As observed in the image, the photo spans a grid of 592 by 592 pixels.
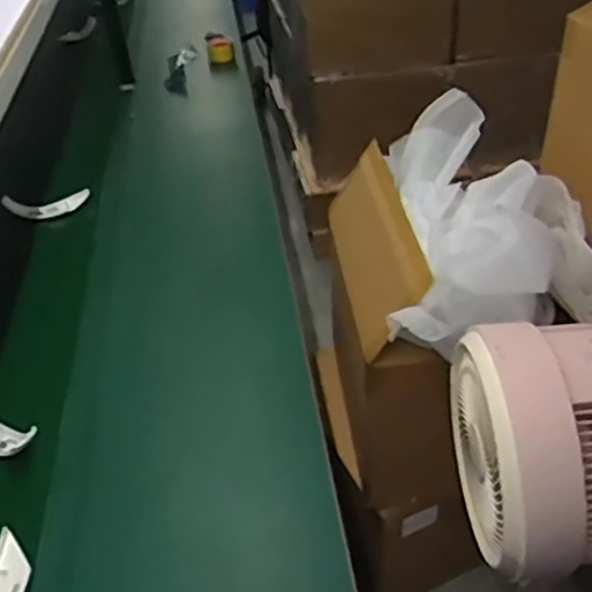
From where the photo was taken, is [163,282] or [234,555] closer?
[234,555]

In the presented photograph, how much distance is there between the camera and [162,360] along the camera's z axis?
1.308m

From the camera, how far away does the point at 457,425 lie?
903mm

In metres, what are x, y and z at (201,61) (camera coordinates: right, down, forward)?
(-0.322, -0.798, 2.429)

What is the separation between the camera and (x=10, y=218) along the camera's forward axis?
1577 mm

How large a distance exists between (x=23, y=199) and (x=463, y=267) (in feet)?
3.805

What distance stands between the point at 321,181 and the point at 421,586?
1673mm

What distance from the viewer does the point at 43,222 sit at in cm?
161.4

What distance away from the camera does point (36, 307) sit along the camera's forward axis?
4.433 ft

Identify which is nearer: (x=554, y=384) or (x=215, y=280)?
(x=554, y=384)

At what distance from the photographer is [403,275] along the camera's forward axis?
110.2 centimetres

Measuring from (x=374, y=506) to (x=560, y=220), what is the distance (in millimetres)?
655

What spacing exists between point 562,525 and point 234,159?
4.152 ft

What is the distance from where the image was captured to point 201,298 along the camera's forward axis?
55.91 inches

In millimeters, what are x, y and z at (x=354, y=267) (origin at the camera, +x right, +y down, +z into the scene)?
(106, -51, 1250)

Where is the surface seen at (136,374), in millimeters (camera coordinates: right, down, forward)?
(-290, 144, 1273)

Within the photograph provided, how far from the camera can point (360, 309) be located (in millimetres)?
1183

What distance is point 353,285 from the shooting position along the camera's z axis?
123.0 cm

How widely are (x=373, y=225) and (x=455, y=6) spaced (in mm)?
1359

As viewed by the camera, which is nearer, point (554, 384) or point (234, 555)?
point (554, 384)

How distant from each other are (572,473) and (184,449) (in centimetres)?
65.7

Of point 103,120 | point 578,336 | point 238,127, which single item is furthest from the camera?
point 103,120

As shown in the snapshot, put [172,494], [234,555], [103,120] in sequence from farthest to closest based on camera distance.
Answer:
[103,120]
[172,494]
[234,555]
